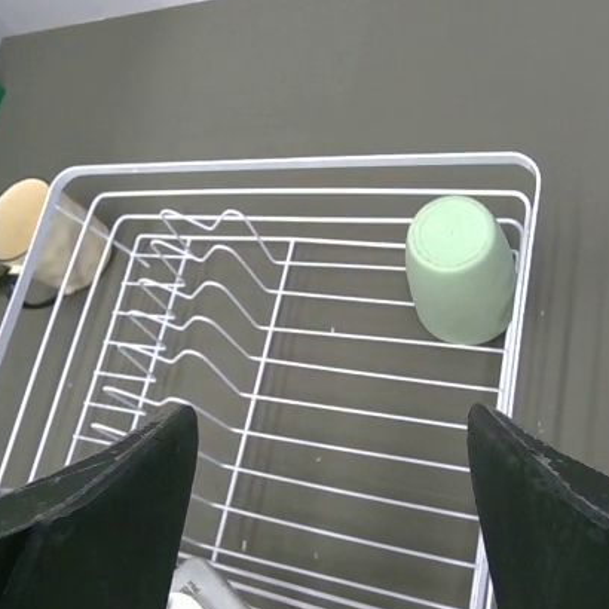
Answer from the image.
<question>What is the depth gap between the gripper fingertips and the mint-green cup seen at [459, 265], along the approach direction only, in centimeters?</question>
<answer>17 centimeters</answer>
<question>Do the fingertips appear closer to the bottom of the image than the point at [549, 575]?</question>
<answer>no</answer>
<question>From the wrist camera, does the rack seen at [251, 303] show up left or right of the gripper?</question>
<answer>left</answer>
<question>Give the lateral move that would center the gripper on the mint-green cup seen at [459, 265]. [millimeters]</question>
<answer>70 millimeters right</answer>
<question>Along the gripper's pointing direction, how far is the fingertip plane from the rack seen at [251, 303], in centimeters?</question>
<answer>28 centimeters</answer>
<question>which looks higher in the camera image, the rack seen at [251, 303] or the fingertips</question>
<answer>the rack seen at [251, 303]</answer>
